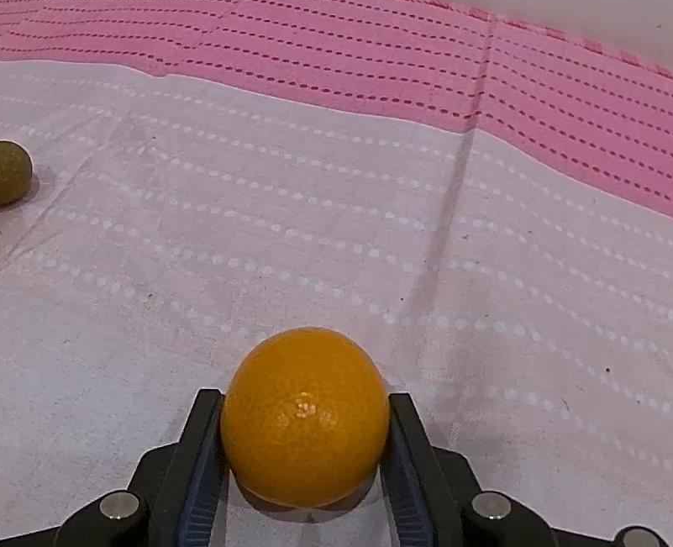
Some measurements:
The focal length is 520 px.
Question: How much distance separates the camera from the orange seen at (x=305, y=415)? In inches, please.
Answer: Approximately 3.8 inches.

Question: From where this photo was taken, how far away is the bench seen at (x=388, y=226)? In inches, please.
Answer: I'd say 6.7 inches.

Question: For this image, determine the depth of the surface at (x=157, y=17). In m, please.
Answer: Around 0.273 meters.

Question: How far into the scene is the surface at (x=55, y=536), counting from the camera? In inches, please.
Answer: The surface at (x=55, y=536) sits about 2.5 inches away.

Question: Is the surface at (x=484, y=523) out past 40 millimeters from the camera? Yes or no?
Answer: Yes.

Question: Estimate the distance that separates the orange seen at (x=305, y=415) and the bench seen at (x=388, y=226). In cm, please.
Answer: Close to 8.9 centimeters.

